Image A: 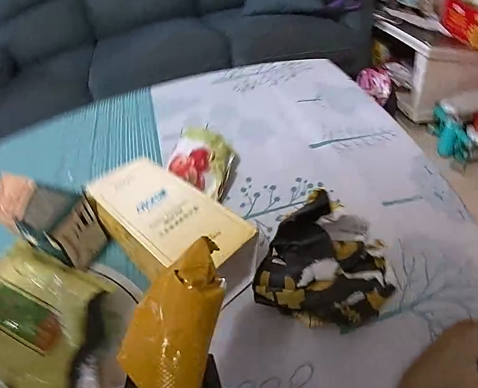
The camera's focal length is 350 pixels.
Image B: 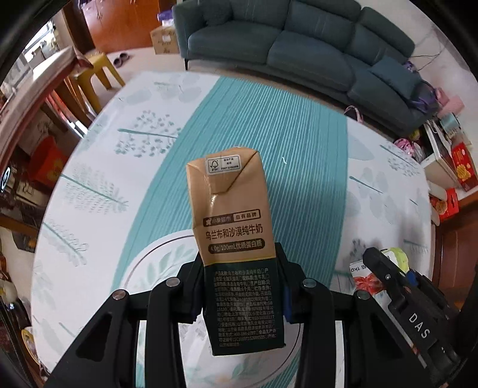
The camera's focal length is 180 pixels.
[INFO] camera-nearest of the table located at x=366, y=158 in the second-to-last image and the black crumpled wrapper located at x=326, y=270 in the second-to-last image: the black crumpled wrapper
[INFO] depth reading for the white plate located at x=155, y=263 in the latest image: 16 centimetres
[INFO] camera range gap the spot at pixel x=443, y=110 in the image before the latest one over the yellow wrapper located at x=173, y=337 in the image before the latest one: 119 centimetres
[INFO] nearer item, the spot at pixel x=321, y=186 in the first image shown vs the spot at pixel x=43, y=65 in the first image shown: the spot at pixel x=321, y=186 in the first image shown
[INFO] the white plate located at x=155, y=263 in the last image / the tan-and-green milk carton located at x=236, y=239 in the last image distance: 12 centimetres
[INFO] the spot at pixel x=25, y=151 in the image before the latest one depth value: 35 centimetres
